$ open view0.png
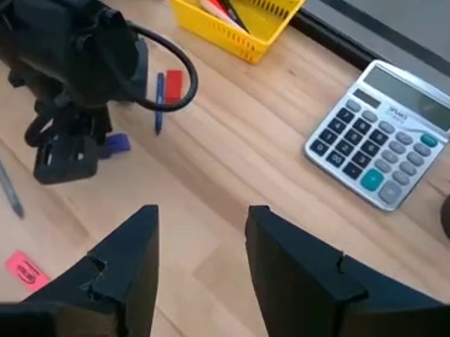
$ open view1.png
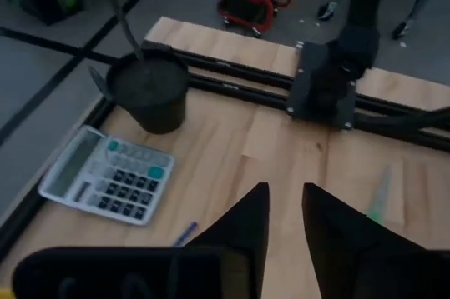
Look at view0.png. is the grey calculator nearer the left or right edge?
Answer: Right.
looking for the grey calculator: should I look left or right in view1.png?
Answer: Left.
